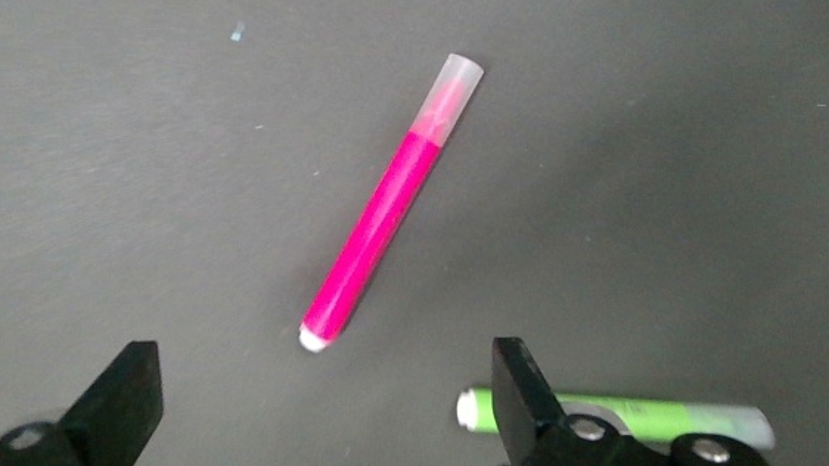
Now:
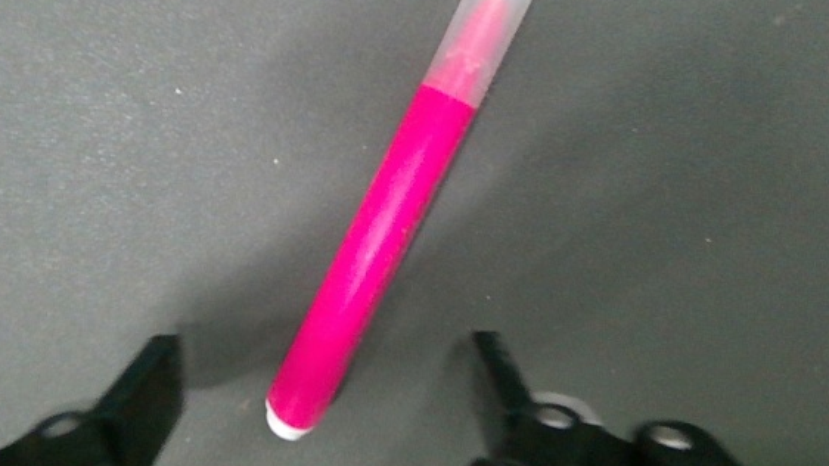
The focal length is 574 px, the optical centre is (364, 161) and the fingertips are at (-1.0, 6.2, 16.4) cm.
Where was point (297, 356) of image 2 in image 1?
[322, 299]
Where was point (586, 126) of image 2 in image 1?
[511, 161]
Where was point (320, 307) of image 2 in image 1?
[339, 266]
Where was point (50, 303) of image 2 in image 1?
[165, 257]
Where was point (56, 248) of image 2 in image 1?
[173, 222]
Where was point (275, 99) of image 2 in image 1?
[319, 135]
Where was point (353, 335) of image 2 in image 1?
[359, 284]
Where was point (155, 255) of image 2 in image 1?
[235, 229]
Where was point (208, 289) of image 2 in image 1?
[267, 251]
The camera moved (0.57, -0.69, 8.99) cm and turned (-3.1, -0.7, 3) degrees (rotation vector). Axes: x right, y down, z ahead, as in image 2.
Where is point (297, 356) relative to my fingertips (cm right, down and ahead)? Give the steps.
Match in image 1: (322, 299)
Lens distortion: small
Without the rotation = (322, 299) rotated by (3.1, 0.7, -3) degrees = (336, 268)
Parallax in y = 268 - 356 = -88 px
Pixels from centre = 268 - 161 = 107 px
Depth = (focal length · move down - pixels from centre · move ahead) / parallax = (574 · (-0.69) - 107 · 8.99) / (-88) = (-396.06 - 961.93) / (-88) = -1357.99 / (-88) = 15.4 cm
Right of the camera = (x - centre x) · depth / focal length = (297 - 364) · 15.4 / 574 = -1.8 cm
Down from the camera = (y - centre y) · depth / focal length = (356 - 161) · 15.4 / 574 = 5.2 cm
Offset = (right, down, depth) - fingertips = (-1.8, 5.2, 15.4) - (-1.0, 6.2, 16.4) = (-0.8, -1.0, -1.0) cm
Between the fingers? maybe
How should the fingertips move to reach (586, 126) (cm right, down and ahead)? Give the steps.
Match in image 1: (511, 161)
Lens distortion: small
Without the rotation = (511, 161) rotated by (3.1, 0.7, -3) degrees = (518, 122)
Parallax in x = 518 - 586 = -68 px
Pixels from centre = 518 - 364 = 154 px
Depth = (focal length · move right - pixels from centre · move ahead) / parallax = (574 · 0.57 - 154 · 8.99) / (-68) = (327.18 - 1384.46) / (-68) = -1057.28 / (-68) = 15.5 cm
Right of the camera = (x - centre x) · depth / focal length = (586 - 364) · 15.5 / 574 = 6.0 cm
Down from the camera = (y - centre y) · depth / focal length = (126 - 161) · 15.5 / 574 = -0.9 cm
Offset = (right, down, depth) - fingertips = (6.0, -0.9, 15.5) - (-1.0, 6.2, 16.4) = (7.0, -7.1, -0.9) cm
Between the fingers? no
